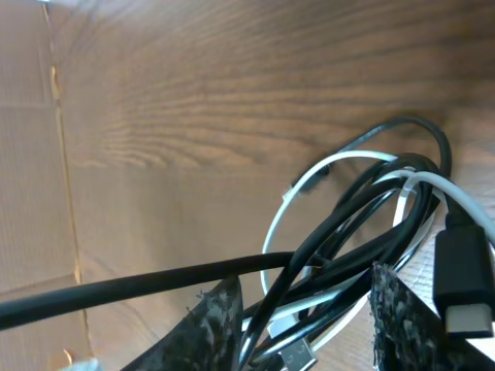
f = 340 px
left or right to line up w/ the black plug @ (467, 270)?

right

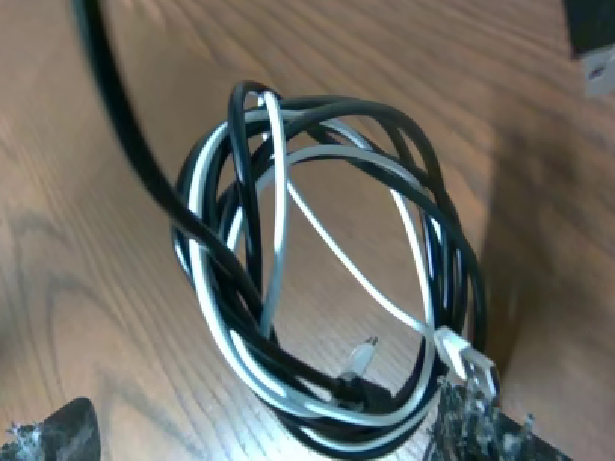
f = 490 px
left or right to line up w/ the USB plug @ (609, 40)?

right

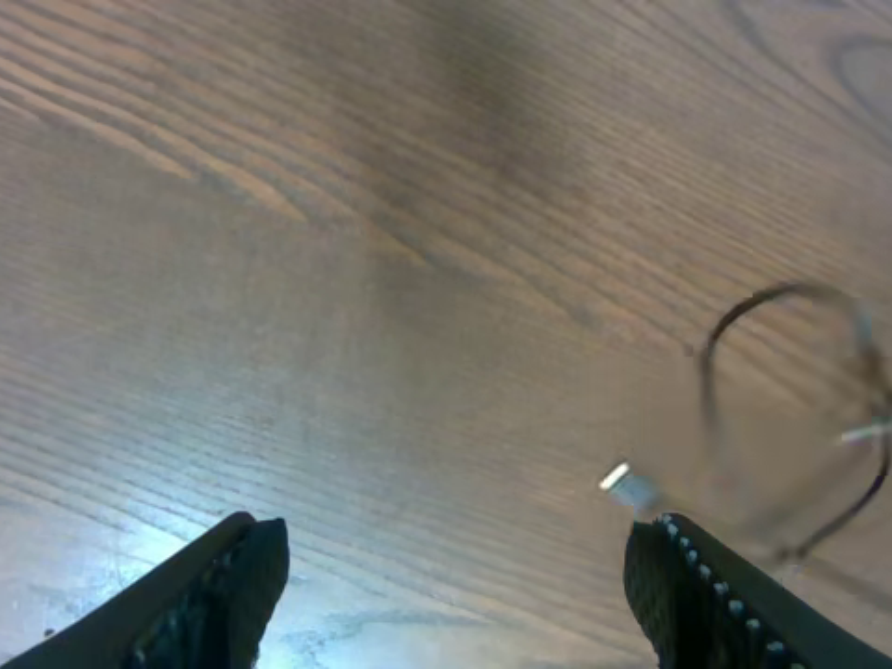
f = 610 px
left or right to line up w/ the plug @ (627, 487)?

right

